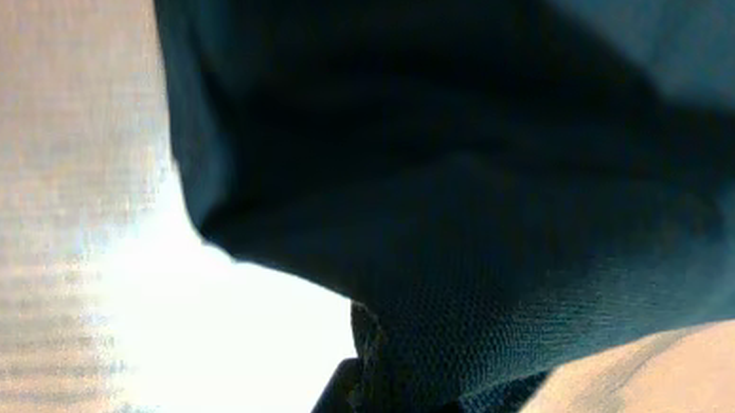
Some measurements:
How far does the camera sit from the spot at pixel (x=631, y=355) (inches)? ~9.2 inches
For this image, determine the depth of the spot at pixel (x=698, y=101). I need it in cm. ~19.9 centimeters
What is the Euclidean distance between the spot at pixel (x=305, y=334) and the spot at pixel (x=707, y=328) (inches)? ~6.1 inches
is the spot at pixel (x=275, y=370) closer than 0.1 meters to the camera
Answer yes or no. no
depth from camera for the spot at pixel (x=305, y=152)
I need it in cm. ~17.0 centimeters
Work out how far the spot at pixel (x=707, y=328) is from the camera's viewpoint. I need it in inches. ~9.3 inches
